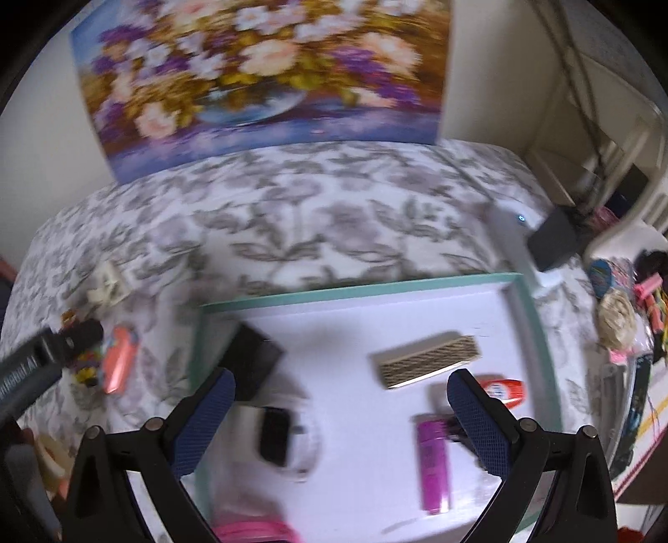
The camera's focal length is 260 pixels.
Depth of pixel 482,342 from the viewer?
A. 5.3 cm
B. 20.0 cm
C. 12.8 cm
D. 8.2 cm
B. 20.0 cm
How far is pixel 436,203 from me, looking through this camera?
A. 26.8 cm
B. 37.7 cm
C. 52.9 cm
A. 26.8 cm
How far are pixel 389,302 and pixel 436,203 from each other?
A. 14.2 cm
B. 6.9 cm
A. 14.2 cm
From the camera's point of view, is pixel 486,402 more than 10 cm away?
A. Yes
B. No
B. No
